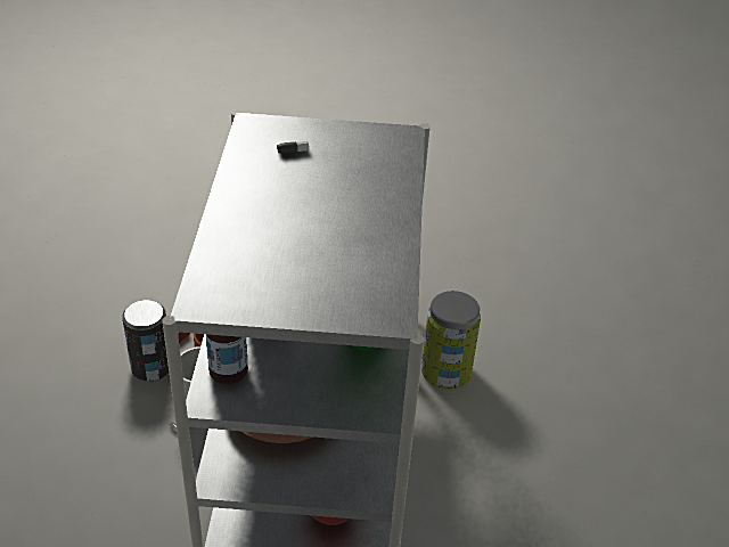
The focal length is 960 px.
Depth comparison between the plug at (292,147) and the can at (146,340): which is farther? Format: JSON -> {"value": "can"}
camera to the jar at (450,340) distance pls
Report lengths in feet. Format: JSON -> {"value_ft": 4.8}
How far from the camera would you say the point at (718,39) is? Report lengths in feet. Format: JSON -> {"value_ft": 8.3}
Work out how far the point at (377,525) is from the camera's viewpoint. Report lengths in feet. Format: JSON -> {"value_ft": 4.3}
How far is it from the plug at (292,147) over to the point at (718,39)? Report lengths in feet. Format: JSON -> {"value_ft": 5.7}
